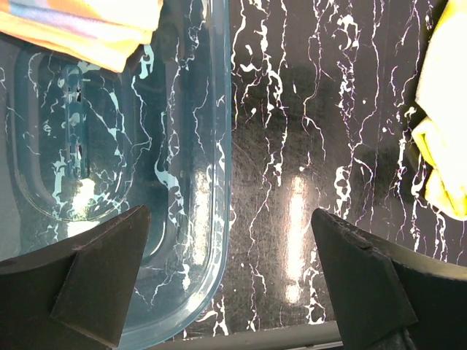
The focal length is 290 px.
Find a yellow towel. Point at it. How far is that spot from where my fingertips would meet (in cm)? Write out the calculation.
Where the fingertips would meet: at (230, 214), depth: about 14.9 cm
Yellow towel: at (440, 136), depth: about 37.3 cm
Forward = object depth - fingertip depth = 37.3 - 14.9 = 22.4 cm
Right of the fingertips: about 27.5 cm
Down from the fingertips: about -7.4 cm
Total distance = sqrt(forward^2 + right^2 + down^2) = sqrt(22.4^2 + 27.5^2 + (-7.4)^2) = 36.2 cm
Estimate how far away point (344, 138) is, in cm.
36.0
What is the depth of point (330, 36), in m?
0.35
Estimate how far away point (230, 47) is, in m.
0.31
